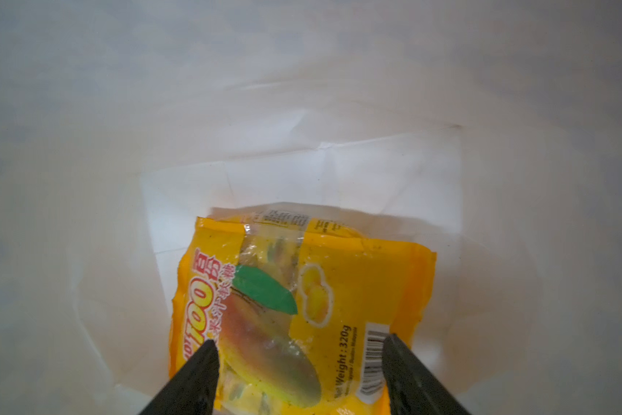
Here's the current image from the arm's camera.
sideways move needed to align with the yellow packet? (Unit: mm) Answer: left by 3
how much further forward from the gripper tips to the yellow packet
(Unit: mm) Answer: 38
